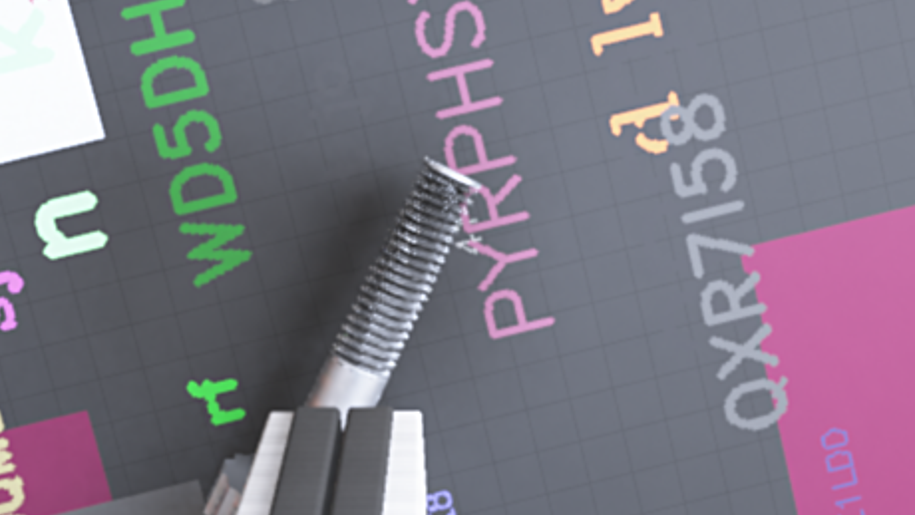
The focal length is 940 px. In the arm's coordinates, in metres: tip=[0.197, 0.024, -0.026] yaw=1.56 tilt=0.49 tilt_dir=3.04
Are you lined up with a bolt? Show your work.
Bolt: pixel (372, 319)
Where the gripper would land: (363, 408)
Error right in the picture ≈ 0.002 m
Error up in the picture ≈ 0.016 m
Picture right, in the arm's axes = (cos(yaw), sin(yaw)) = (cos(1.56), sin(1.56)) = (0.011, 1.000)
Picture up, in the arm's axes = (-sin(yaw), cos(yaw)) = (-1.000, 0.011)
Move = error right × picture right + error up × picture up = 0.002 × (0.011, 1.000) + 0.016 × (-1.000, 0.011) = (-0.016, 0.002) m
Target = tip + move = (0.197, 0.024) + (-0.016, 0.002) = (0.181, 0.026) m
Length of the move = √((-0.016)² + 0.002²) = 0.016 m
Lined up (within 0.02 m)? 0.016 < 0.02, so yes
